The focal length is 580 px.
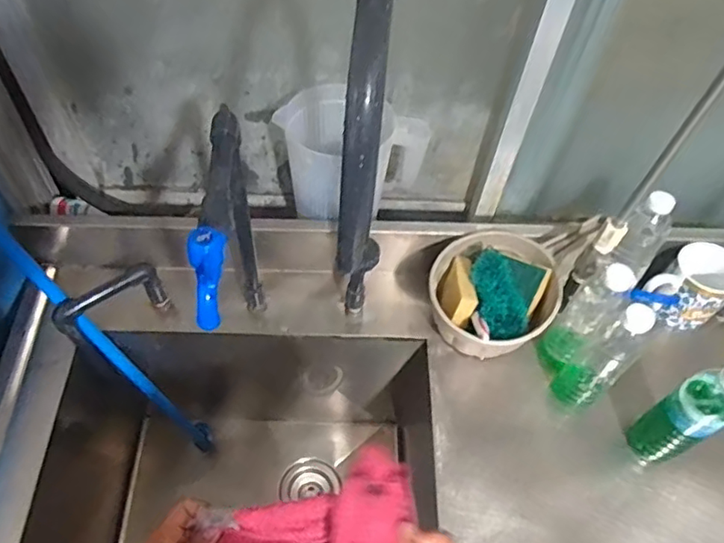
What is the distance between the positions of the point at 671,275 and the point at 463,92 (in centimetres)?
38.6

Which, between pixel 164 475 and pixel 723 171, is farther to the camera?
pixel 164 475

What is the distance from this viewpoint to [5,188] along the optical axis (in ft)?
2.808

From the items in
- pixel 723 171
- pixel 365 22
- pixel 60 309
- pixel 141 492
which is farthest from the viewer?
pixel 141 492

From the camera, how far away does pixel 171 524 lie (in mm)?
539

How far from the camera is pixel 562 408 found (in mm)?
830

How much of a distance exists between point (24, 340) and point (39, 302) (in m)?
0.063

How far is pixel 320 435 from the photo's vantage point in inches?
45.08

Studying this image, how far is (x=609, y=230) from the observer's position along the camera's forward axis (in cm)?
73.1

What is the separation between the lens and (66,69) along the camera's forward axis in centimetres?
77.3

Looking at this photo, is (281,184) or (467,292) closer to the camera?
(467,292)

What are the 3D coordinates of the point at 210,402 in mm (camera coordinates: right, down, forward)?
(-296, 256, 1090)

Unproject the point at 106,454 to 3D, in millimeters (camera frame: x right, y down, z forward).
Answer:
(-472, 338, 1012)

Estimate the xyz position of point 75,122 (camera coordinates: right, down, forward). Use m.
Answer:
(-0.417, -0.215, 0.834)

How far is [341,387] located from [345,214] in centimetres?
77.3

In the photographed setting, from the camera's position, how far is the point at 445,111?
835 mm

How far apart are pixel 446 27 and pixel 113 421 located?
2.769 ft

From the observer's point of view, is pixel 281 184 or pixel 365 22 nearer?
pixel 365 22

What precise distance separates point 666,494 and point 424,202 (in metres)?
0.540

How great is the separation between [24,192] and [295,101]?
46.9cm

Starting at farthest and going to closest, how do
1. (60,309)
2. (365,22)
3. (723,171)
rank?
(723,171) → (60,309) → (365,22)

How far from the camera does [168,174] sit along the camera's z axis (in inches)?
36.44

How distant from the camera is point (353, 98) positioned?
0.366 metres
